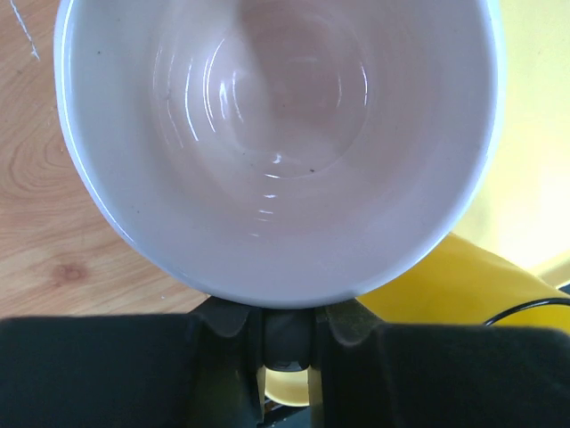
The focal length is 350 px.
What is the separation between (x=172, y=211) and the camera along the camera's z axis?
98 millimetres

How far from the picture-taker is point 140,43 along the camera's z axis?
97mm

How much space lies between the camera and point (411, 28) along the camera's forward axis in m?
0.100

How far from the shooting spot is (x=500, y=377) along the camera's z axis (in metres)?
0.031

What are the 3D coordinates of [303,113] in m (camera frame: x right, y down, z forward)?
(0.005, -0.043, 0.145)

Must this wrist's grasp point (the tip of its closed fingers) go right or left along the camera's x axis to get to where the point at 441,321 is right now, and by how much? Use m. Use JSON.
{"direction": "right", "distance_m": 0.055}

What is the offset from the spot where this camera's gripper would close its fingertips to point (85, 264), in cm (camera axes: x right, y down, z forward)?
(-9.7, 0.4, 1.5)

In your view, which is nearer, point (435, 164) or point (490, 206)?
point (435, 164)

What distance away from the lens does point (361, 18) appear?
0.119 meters

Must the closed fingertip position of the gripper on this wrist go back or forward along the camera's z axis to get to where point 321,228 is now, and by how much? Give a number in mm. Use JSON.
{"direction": "back", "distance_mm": 41}

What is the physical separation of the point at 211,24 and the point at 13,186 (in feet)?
0.352

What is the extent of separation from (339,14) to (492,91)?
0.068 m

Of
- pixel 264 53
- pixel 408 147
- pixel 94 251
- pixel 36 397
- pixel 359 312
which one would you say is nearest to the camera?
pixel 36 397

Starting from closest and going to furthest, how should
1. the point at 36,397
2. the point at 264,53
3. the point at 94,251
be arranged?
the point at 36,397
the point at 264,53
the point at 94,251

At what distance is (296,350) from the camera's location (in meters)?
0.091

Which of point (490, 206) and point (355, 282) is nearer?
point (355, 282)

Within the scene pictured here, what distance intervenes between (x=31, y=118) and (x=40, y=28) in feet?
0.112

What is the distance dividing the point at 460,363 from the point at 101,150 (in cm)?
8.7

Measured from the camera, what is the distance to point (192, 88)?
128 millimetres

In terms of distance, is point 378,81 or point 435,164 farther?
point 378,81

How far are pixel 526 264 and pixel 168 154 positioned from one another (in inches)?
9.27

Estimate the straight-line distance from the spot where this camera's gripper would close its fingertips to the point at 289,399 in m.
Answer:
0.107

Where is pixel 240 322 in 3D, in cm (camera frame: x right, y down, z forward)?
(-1.1, 2.3, 7.6)

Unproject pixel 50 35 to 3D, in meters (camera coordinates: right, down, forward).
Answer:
(-0.092, -0.069, 0.131)

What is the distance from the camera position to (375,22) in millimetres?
113

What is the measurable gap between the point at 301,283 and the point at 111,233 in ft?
0.369

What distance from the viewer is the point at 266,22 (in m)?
0.135
